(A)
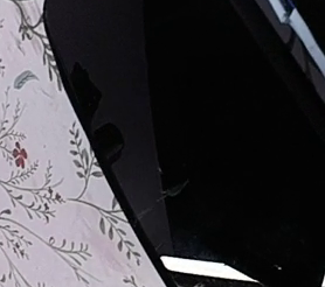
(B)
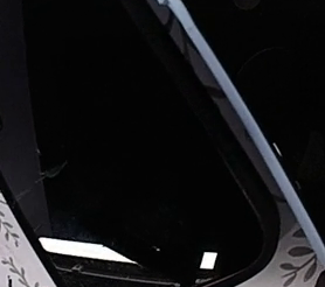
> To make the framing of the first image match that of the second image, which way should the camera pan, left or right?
Right
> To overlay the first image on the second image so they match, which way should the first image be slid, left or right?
Left
